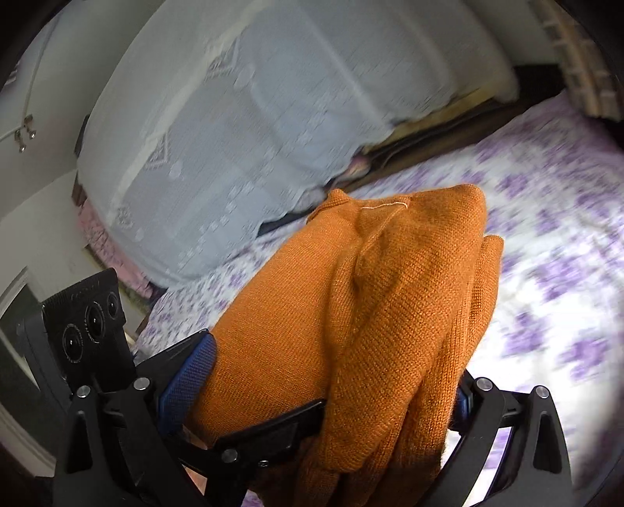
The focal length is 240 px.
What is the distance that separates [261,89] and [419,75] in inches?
16.82

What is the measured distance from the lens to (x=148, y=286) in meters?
1.415

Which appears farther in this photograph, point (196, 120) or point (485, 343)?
point (196, 120)

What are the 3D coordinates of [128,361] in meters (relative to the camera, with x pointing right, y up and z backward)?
(-0.129, -0.067, -0.120)

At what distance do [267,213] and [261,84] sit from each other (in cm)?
43.4

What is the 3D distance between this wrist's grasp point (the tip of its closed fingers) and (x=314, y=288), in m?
0.025

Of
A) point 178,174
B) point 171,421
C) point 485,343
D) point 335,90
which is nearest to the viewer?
point 171,421

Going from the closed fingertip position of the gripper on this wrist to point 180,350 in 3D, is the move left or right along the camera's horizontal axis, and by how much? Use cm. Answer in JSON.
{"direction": "left", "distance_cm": 5.9}

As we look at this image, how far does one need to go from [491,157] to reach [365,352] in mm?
390

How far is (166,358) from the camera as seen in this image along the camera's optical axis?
3.19 inches

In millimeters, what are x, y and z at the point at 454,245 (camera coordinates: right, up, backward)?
(55, 8, -82)

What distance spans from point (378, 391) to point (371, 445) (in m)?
0.022

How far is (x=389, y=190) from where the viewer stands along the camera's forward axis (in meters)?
0.413

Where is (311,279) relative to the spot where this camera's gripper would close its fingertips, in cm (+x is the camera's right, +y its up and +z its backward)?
(-0.2, 2.8, -1.2)

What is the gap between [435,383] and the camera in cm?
6.8

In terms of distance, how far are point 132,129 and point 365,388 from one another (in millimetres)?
1159

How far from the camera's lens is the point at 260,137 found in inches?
24.94

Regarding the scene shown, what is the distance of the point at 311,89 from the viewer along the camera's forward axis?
494 mm

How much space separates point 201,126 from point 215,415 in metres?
0.839

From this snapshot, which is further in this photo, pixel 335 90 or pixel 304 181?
pixel 304 181

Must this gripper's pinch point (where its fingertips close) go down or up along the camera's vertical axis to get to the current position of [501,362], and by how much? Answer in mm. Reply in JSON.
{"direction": "down", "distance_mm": 46}

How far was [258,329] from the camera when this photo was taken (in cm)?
12.8

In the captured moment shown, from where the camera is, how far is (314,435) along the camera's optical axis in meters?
0.076

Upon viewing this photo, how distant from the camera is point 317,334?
116 mm

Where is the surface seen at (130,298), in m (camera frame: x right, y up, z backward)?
(-1.513, -0.273, -1.539)

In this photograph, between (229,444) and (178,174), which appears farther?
(178,174)

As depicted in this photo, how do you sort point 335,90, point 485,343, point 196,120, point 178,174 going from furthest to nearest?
1. point 178,174
2. point 196,120
3. point 335,90
4. point 485,343
